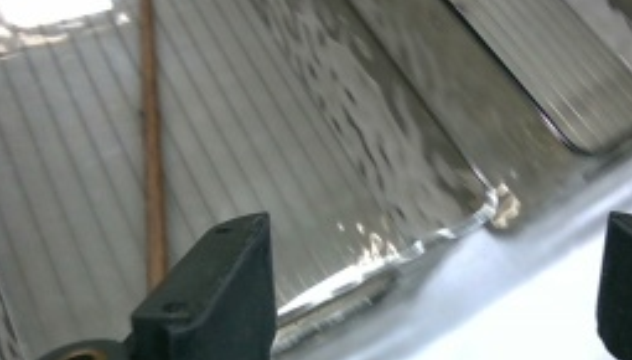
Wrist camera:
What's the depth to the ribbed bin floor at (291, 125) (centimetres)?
About 26.2 cm.
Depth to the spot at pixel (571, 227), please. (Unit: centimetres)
About 25.1 cm.
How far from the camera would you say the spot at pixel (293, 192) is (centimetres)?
About 24.5 cm.
